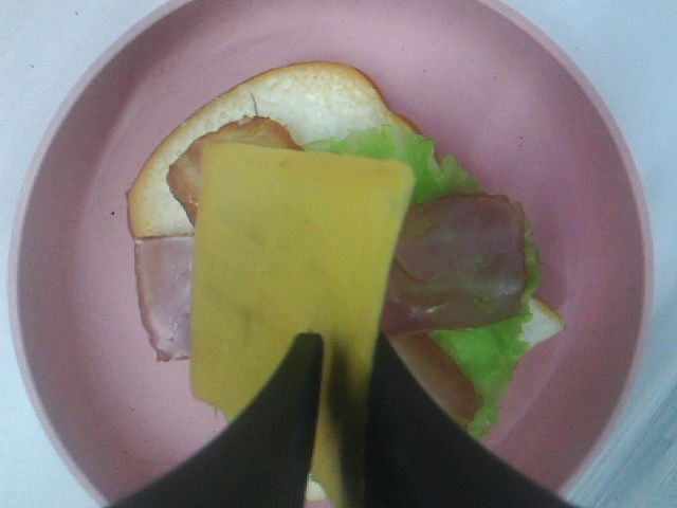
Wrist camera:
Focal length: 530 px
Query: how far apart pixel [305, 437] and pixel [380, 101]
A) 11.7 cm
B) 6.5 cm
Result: A)
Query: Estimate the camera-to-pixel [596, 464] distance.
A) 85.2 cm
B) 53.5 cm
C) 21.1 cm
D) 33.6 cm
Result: C)
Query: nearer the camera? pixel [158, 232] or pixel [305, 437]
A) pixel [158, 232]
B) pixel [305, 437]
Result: B)
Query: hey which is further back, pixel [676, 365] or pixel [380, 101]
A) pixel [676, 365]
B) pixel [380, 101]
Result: A)
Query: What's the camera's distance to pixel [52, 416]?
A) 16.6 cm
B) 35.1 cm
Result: A)
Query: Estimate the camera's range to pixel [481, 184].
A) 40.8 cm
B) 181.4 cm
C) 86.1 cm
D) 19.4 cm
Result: D)
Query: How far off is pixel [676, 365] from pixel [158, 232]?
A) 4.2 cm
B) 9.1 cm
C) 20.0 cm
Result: C)
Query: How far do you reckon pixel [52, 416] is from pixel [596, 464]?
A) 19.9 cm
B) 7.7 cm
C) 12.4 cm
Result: A)
